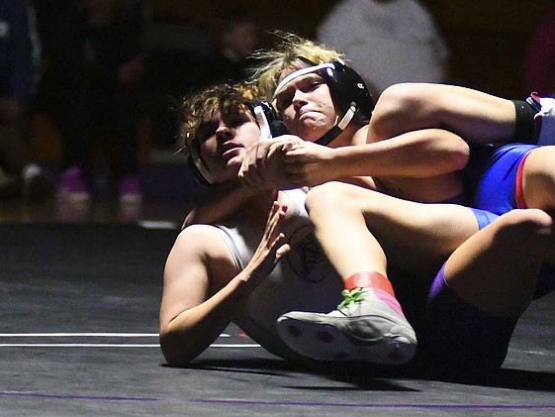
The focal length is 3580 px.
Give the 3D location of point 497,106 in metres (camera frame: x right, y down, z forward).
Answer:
(0.41, -0.19, 6.68)

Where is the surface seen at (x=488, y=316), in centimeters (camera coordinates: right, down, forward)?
(38, 19, 640)

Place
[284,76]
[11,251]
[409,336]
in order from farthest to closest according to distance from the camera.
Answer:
[11,251] > [284,76] > [409,336]

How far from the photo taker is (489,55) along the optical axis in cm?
2046

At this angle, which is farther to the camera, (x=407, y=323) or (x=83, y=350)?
(x=83, y=350)

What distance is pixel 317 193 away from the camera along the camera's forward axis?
628 cm

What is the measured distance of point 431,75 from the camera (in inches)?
690

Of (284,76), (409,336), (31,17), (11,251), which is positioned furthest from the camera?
(31,17)

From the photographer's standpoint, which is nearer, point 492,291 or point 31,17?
point 492,291

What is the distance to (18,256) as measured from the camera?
11.3 meters

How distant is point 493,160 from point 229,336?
1620 mm

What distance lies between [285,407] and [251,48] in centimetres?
1182

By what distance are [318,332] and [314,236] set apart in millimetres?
639

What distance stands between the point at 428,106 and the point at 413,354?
2.58 ft

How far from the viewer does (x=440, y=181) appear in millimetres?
6644

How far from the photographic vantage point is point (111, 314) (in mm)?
8658

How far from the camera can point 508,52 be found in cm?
2054

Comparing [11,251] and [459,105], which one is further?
[11,251]

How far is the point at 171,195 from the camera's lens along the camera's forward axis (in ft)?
60.5

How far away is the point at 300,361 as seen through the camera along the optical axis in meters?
6.83

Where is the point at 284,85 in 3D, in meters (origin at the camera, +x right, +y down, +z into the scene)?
(0.01, -0.23, 6.76)

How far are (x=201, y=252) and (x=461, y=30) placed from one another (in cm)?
1407

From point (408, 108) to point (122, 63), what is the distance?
11267 mm
